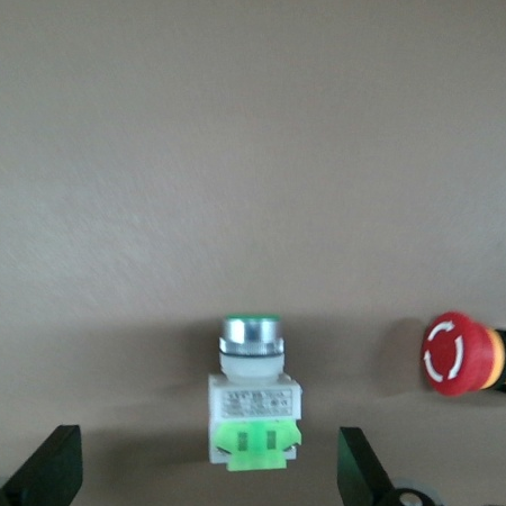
If the camera were pointing due south, would the red cap at [488, 363] be west or east of the light-green block at [255, 400]?
west

Asked which side of the red cap at [488, 363] the light-green block at [255, 400] is on, which answer would be a lie, right or left?
right

